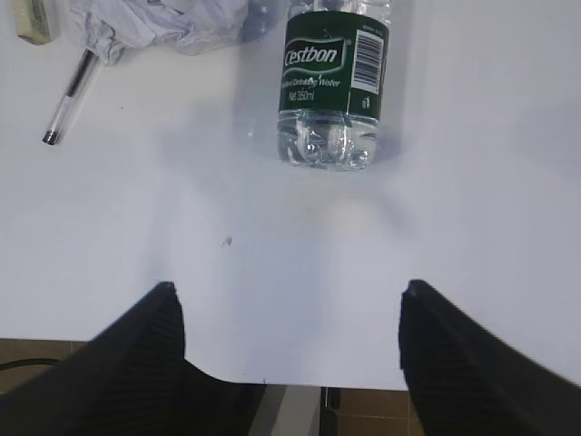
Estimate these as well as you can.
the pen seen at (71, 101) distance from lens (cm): 32.5
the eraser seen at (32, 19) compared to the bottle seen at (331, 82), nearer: bottle
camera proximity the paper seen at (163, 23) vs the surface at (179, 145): paper seen at (163, 23)
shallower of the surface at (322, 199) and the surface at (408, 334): surface at (408, 334)
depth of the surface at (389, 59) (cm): 29.8
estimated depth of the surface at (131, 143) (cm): 32.1
